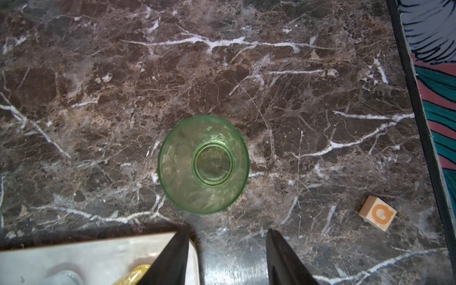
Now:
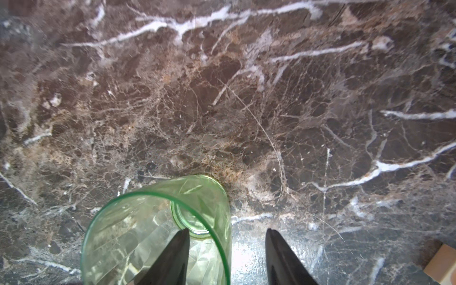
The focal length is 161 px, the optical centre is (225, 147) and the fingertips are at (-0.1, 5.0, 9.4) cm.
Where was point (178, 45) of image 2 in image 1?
[209, 54]
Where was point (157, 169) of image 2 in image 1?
[182, 136]
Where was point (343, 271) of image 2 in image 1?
[310, 215]
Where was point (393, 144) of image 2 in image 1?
[339, 131]
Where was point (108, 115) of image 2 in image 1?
[149, 93]
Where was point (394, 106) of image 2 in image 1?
[339, 108]
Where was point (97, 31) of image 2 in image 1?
[150, 36]
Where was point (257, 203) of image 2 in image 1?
[254, 165]
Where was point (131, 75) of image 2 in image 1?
[172, 68]
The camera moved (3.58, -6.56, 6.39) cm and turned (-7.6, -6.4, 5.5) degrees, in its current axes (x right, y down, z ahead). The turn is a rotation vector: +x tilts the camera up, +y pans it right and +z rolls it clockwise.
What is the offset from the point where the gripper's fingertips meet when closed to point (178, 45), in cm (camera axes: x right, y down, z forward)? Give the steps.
Match in image 1: (209, 54)
Lens distortion: small
Corrected for the turn = (209, 54) rotated by (7.6, 6.4, -5.5) degrees = (216, 25)
Disparity in x = 216 - 178 = 38 px
Pixels from centre = 216 - 225 = -9 px
Depth = (focal length × move right - pixels from centre × move ahead) / disparity = (161 × 3.58 - (-9) × 6.39) / 38 = (576.38 - (-57.51)) / 38 = 633.89 / 38 = 16.7 cm
Right of the camera ≈ -4.9 cm
Down from the camera ≈ -9.9 cm
From the fingertips = (right, down, depth) - fingertips = (-4.9, -9.9, 16.7) - (-0.1, 5.0, 9.4) = (-4.8, -14.9, 7.3) cm
Is that point where the fingertips would close? no
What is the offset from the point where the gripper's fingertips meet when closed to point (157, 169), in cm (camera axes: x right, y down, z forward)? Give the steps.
Match in image 1: (182, 136)
Lens distortion: small
Corrected for the turn = (182, 136) rotated by (7.6, 6.4, -5.5) degrees = (198, 118)
Disparity in y = 118 - 169 = -51 px
Pixels from centre = 118 - 147 = -29 px
Depth = (focal length × move down - pixels from centre × move ahead) / disparity = (161 × (-6.56) - (-29) × 6.39) / (-51) = (-1056.16 - (-185.31)) / (-51) = -870.85 / (-51) = 17.1 cm
Right of the camera ≈ -7.3 cm
Down from the camera ≈ 2.2 cm
From the fingertips = (right, down, depth) - fingertips = (-7.3, 2.2, 17.1) - (-0.1, 5.0, 9.4) = (-7.2, -2.8, 7.7) cm
Is that point where the fingertips would close? no
